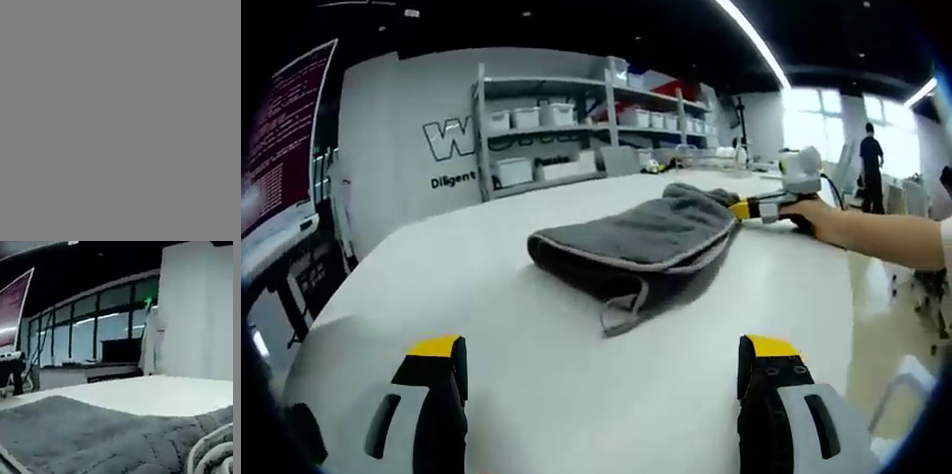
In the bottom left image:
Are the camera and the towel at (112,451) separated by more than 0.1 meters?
yes
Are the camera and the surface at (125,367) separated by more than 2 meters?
yes
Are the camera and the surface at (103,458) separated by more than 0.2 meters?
no
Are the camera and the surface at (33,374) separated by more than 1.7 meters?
yes
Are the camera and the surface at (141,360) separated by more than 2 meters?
yes
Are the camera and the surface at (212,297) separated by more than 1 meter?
yes
